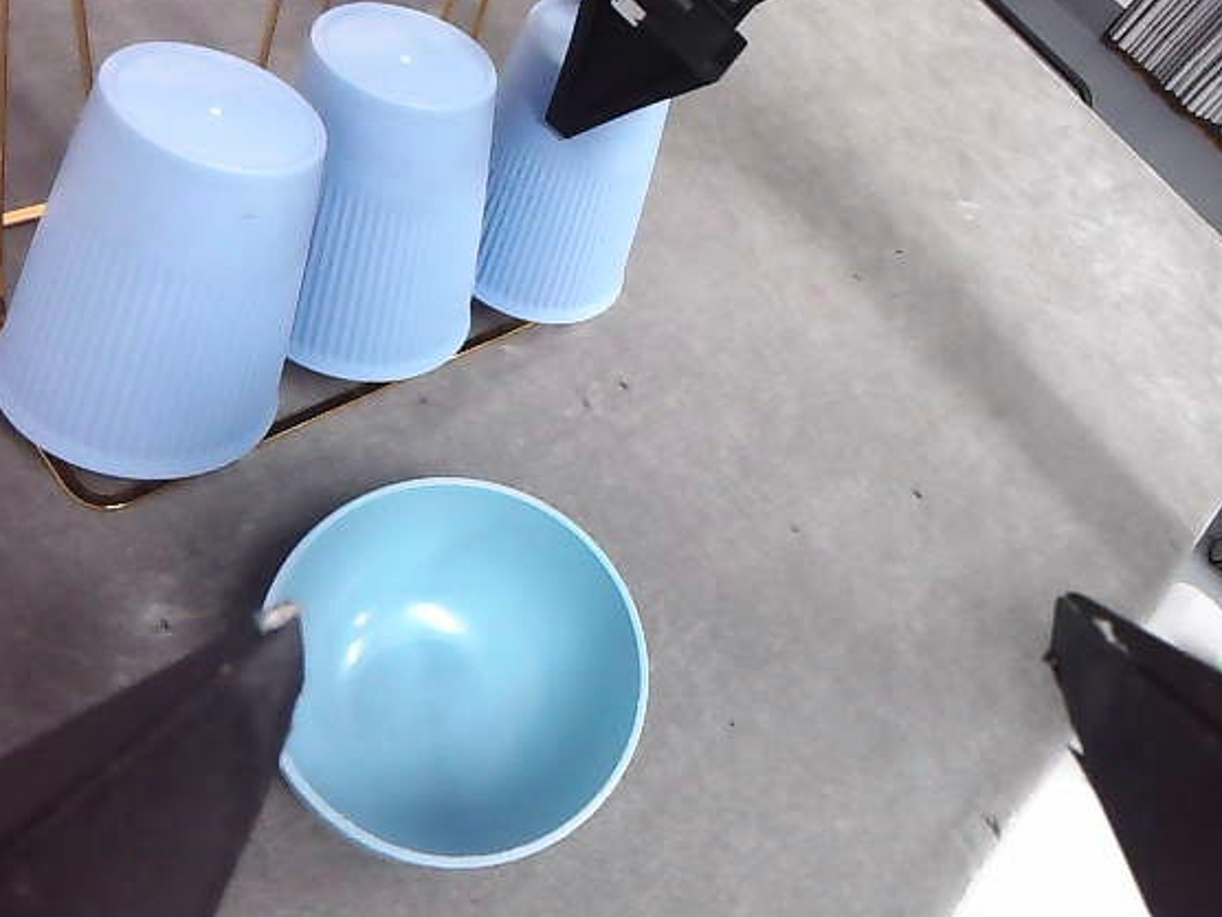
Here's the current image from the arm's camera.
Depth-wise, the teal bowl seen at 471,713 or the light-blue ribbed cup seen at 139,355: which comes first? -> light-blue ribbed cup
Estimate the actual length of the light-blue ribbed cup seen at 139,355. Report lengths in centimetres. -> 12.6
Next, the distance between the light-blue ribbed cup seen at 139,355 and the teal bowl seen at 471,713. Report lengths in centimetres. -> 15.8
